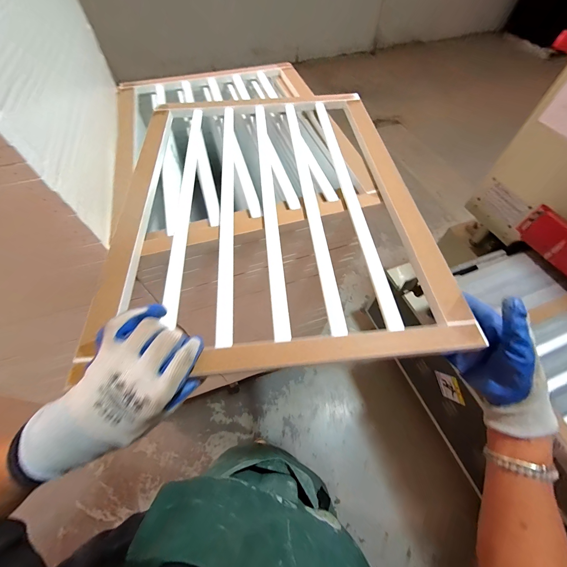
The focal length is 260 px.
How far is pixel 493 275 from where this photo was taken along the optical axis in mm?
798

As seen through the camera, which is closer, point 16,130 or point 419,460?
point 16,130

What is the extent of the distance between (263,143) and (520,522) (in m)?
0.681

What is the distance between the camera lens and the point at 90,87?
19.49 inches

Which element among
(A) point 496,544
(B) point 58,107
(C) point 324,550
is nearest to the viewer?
(C) point 324,550

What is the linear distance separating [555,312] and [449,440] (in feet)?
2.682

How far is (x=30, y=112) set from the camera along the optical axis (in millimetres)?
298

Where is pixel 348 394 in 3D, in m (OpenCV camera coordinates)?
(0.365, 0.625, 1.461)

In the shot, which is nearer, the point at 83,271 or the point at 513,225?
the point at 83,271

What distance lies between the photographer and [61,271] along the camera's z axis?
0.416 metres

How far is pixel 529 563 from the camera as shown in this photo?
280 millimetres

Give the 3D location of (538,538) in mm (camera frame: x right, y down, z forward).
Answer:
(277, 277, 283)

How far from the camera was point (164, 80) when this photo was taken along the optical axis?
29.42 inches

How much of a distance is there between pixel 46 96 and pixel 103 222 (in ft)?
0.550

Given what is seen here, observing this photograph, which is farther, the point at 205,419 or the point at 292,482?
the point at 205,419

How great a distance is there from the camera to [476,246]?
1.085 meters

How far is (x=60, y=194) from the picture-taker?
307 mm

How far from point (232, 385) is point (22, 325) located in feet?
3.438

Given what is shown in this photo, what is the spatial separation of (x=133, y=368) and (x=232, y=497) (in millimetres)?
194

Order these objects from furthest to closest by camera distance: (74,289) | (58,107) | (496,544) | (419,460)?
(419,460), (74,289), (58,107), (496,544)

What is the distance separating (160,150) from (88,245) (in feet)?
0.783

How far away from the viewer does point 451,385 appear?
1.093 m

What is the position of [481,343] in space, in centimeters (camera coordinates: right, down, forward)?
(22.4, 6.8, 29.4)
